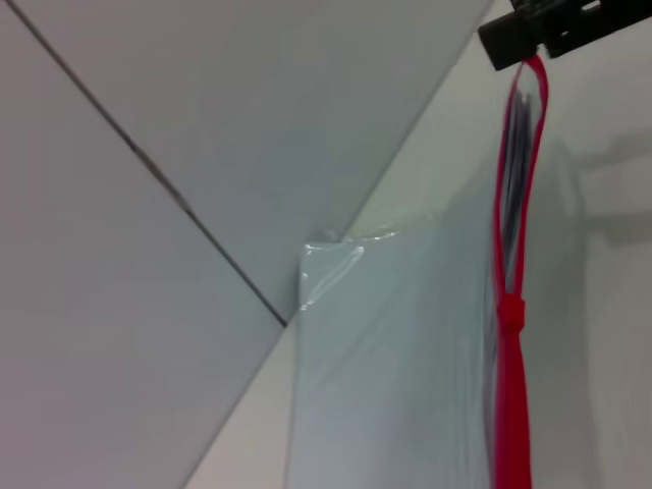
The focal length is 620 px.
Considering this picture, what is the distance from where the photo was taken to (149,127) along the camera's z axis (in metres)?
0.358

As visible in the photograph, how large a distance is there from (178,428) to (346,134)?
0.822 ft

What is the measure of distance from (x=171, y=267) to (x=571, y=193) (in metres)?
0.260

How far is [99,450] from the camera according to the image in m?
0.355

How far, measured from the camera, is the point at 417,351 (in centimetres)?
38.1

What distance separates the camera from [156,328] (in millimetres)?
375

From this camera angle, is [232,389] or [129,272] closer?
[129,272]

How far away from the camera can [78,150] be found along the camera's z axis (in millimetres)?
329

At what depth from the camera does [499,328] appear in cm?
35.9

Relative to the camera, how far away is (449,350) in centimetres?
36.9

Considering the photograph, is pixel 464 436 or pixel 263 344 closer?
pixel 464 436

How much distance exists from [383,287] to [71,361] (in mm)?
206

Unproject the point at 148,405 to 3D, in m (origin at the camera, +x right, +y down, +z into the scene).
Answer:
(-0.103, 0.096, 0.377)

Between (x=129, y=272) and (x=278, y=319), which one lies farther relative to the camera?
(x=278, y=319)

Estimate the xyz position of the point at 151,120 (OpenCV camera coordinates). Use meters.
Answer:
(-0.096, -0.073, 0.359)

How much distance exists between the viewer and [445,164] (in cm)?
49.8

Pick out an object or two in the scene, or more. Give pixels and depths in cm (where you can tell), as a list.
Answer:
- small red slider [509, 312]: 36.1 cm
- strip [513, 428]

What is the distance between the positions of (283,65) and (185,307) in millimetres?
179
